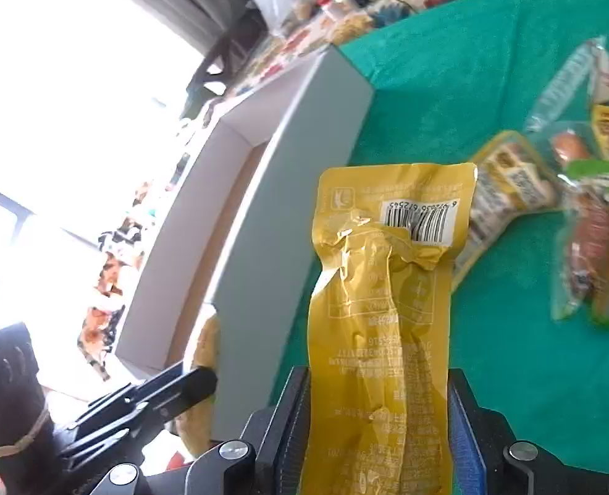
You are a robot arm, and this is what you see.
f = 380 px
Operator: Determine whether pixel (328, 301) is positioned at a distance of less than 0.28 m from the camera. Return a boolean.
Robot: True
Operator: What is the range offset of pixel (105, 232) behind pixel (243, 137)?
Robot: 0.786 m
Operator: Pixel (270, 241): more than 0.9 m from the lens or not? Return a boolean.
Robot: False
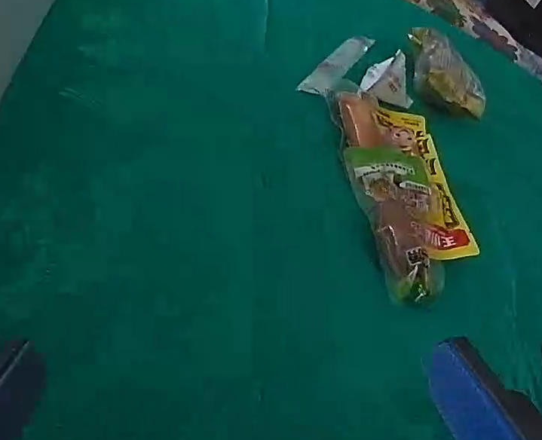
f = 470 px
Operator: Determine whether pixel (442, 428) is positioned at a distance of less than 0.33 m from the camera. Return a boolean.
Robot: True
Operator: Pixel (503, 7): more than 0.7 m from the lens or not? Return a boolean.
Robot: True
